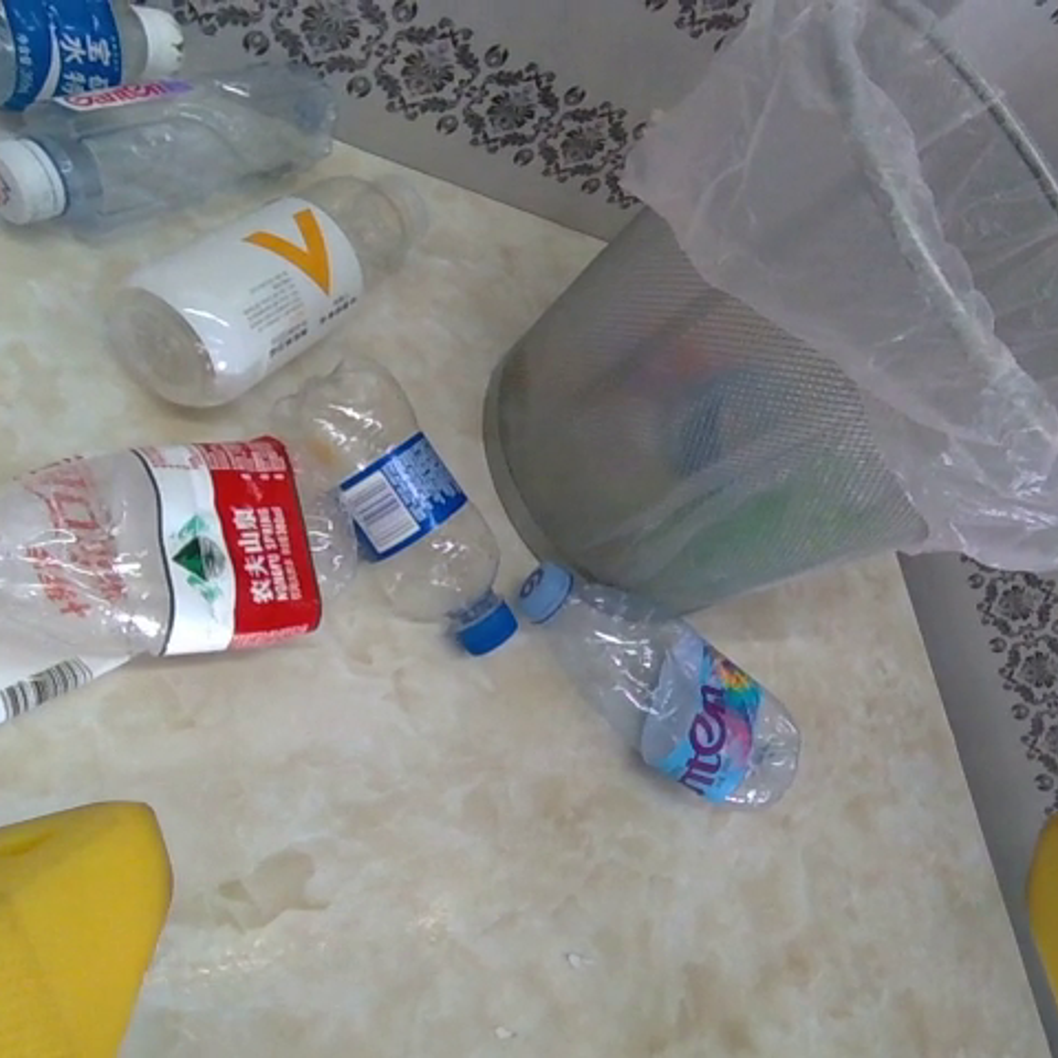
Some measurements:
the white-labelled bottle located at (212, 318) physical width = 2.4 in
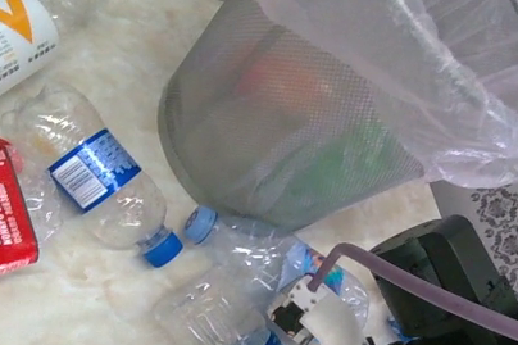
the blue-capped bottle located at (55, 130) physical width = 2.1 in
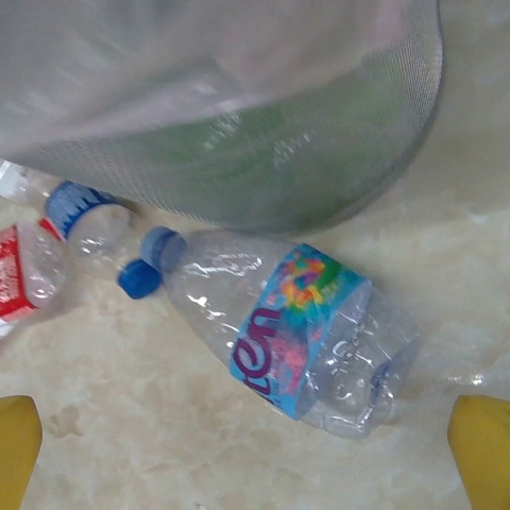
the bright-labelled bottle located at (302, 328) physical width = 3.5 in
